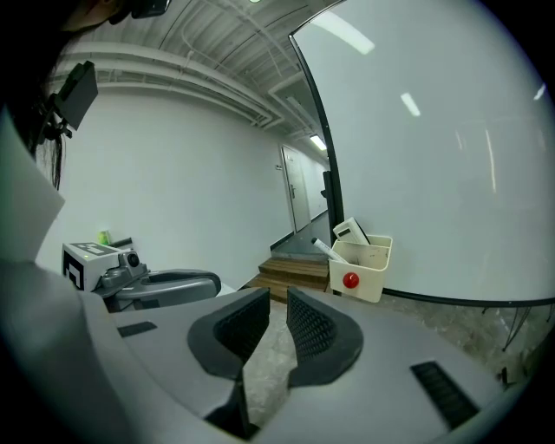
Question: In this picture, how far from the camera is the marker at column 324, row 249, in metres?
Answer: 0.26 m.

Question: The white eraser at column 350, row 231 and pixel column 212, row 108: which is further from the camera?
Answer: Pixel column 212, row 108.

Question: Hey, which is nearer the camera, pixel column 257, row 271 or pixel column 331, row 209?
Answer: Pixel column 331, row 209.

Question: Pixel column 350, row 240 — depth, in metres?
Answer: 0.27 m.

Question: What's the distance to pixel column 310, row 276 from the camera position, in metres?
Answer: 1.48 m.

